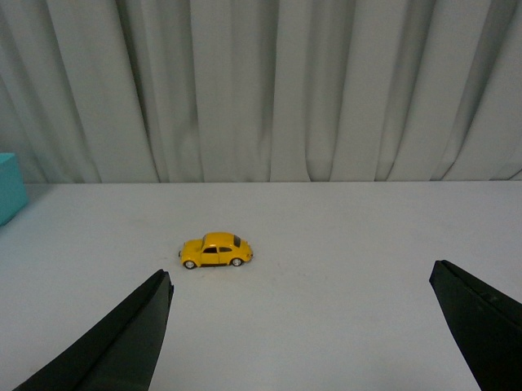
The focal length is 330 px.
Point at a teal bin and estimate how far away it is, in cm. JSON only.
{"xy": [13, 195], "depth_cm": 58.7}
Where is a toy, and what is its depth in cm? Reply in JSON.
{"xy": [220, 248], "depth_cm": 44.8}
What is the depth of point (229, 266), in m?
0.48
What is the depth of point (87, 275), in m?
0.47
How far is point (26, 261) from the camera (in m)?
0.50
